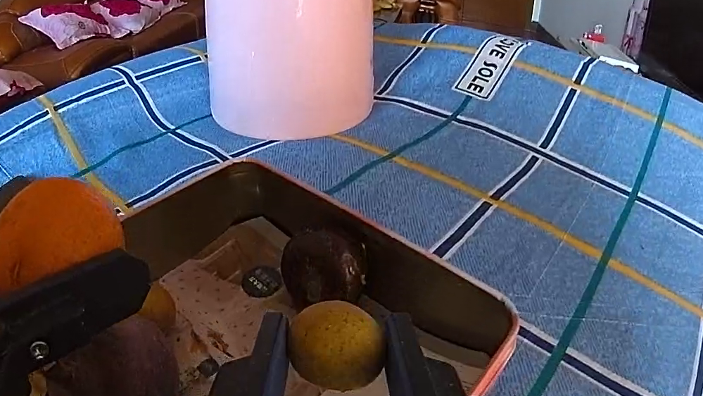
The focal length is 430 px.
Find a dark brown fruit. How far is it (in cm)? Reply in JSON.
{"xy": [321, 264], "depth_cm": 17.0}
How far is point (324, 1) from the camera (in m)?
0.266
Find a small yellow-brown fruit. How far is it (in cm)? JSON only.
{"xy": [336, 347], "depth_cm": 10.6}
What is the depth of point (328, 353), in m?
0.106
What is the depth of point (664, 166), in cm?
25.0
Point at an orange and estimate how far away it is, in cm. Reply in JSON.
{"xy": [59, 223], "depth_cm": 9.8}
